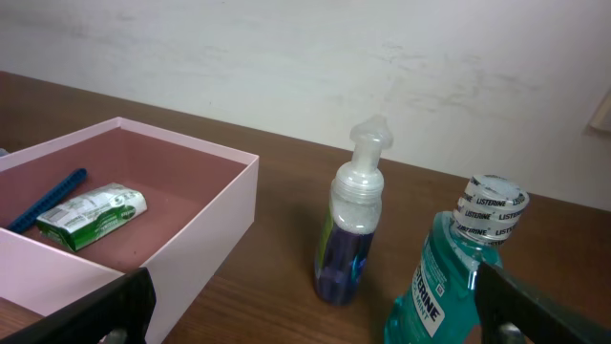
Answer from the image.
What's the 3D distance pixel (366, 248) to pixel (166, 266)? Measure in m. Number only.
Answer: 0.158
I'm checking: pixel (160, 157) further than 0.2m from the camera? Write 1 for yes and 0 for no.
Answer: 1
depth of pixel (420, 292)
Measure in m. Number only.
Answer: 0.213
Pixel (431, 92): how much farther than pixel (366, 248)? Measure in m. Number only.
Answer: 0.278
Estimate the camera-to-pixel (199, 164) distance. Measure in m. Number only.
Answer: 0.370
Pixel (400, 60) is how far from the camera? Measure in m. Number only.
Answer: 0.532
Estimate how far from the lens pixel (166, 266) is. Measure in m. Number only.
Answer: 0.215
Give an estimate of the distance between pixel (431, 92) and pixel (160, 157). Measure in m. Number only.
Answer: 0.450
